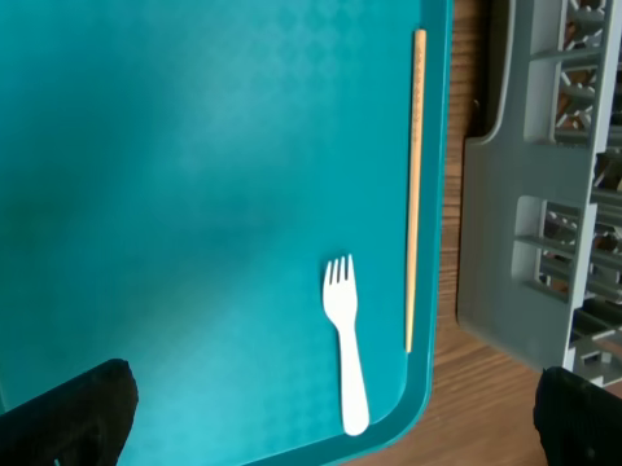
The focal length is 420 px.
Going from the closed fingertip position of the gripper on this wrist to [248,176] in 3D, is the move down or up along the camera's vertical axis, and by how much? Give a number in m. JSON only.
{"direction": "up", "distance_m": 0.069}

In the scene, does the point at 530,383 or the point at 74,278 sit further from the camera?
the point at 530,383

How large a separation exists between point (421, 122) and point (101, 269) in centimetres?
22.5

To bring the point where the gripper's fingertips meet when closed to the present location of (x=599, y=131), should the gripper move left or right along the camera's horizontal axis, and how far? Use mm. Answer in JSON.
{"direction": "right", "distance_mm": 151}

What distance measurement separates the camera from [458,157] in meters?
0.31

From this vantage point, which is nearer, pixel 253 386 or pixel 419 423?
pixel 253 386

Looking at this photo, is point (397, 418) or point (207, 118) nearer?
point (207, 118)

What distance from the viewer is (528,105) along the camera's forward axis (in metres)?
0.26

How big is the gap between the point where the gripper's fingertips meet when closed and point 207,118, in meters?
0.19

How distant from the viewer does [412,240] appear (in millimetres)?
311

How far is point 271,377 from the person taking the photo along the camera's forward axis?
30.8cm

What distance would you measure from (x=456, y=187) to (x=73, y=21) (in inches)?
10.38

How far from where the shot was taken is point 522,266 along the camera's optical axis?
0.28 m

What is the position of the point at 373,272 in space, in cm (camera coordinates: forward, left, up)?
(31.1, -4.7, -2.9)

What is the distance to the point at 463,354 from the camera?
0.37m

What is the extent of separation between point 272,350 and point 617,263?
28.3 centimetres

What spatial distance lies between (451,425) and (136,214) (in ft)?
1.10

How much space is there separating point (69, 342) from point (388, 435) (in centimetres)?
24.8

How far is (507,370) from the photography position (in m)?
0.40

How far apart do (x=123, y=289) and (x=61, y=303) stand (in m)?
0.03

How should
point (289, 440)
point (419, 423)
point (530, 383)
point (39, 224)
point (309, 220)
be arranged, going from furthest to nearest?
point (530, 383), point (419, 423), point (289, 440), point (309, 220), point (39, 224)

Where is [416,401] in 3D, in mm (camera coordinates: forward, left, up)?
(347, -89, -142)

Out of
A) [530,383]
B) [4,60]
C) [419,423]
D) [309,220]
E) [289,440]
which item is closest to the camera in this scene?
[4,60]

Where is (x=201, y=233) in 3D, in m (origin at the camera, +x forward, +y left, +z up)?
(0.265, 0.067, 0.000)

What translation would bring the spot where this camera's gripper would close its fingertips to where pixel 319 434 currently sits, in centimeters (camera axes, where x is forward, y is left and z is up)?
(24.1, -0.2, -12.7)

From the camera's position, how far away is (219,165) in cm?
25.7

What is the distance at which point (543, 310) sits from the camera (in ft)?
0.88
